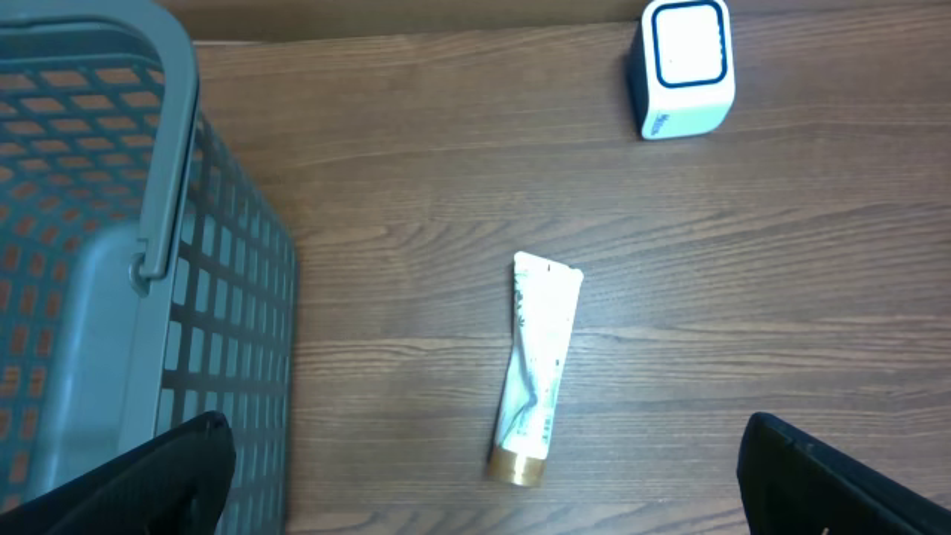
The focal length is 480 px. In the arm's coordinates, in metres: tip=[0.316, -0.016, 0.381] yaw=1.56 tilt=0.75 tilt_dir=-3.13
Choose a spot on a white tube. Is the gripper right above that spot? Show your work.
White tube: at (546, 280)
Spot straight below the gripper: (482, 420)
Offset right in the picture ~ 0.061 m
Offset up in the picture ~ 0.131 m
Picture right, in the arm's axes = (cos(yaw), sin(yaw)) = (cos(1.56), sin(1.56)) = (0.011, 1.000)
Picture up, in the arm's axes = (-sin(yaw), cos(yaw)) = (-1.000, 0.011)
Move = offset right * picture right + offset up * picture up = 0.061 * (0.011, 1.000) + 0.131 * (-1.000, 0.011) = (-0.130, 0.062) m
New position = tip + move = (0.316, -0.016) + (-0.130, 0.062) = (0.186, 0.046) m
Distance to move = sqrt((-0.130)**2 + 0.062**2) = 0.144 m
Lined up (within 0.02 m)? 0.144 >= 0.02, so no
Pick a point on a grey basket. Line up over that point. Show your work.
Grey basket: at (150, 265)
Spot straight below the gripper: (482, 420)
Offset right in the picture ~ -0.157 m
Offset up in the picture ~ 0.070 m
Picture right, in the arm's axes = (cos(yaw), sin(yaw)) = (cos(1.56), sin(1.56)) = (0.011, 1.000)
Picture up, in the arm's axes = (-sin(yaw), cos(yaw)) = (-1.000, 0.011)
Move = offset right * picture right + offset up * picture up = -0.157 * (0.011, 1.000) + 0.070 * (-1.000, 0.011) = (-0.072, -0.156) m
New position = tip + move = (0.316, -0.016) + (-0.072, -0.156) = (0.244, -0.172) m
Distance to move = sqrt((-0.072)**2 + (-0.156)**2) = 0.172 m
Lined up to begin with (within 0.02 m)? 0.172 >= 0.02, so no
